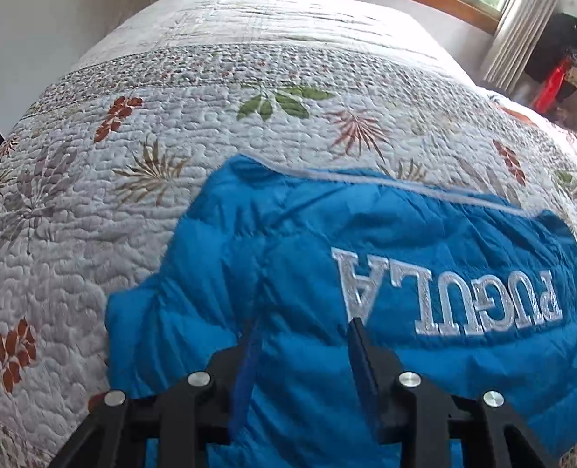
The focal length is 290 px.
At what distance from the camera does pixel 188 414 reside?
59 mm

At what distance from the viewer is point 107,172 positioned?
27.1 centimetres

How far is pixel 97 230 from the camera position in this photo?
0.763 ft

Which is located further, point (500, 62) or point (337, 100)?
point (500, 62)

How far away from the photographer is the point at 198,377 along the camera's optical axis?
74 mm

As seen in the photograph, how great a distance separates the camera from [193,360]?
13.6 centimetres

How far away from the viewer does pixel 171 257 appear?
17.1 centimetres

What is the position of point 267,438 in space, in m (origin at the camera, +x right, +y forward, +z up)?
(-0.012, 0.119, -0.104)

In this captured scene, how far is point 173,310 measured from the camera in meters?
0.15

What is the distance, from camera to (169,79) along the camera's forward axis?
0.37m

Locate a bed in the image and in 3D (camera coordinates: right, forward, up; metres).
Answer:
(219, 105), at (-0.090, 0.337, 0.166)

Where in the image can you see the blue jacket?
[396, 287]

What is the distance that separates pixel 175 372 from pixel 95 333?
0.11m

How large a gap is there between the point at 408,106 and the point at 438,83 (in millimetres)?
165

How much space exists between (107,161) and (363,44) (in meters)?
0.55

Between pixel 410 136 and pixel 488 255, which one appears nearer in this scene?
pixel 488 255

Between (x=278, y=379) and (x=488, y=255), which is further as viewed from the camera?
(x=488, y=255)

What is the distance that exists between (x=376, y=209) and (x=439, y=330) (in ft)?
0.32

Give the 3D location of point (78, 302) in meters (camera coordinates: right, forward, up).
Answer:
(-0.185, 0.196, -0.055)
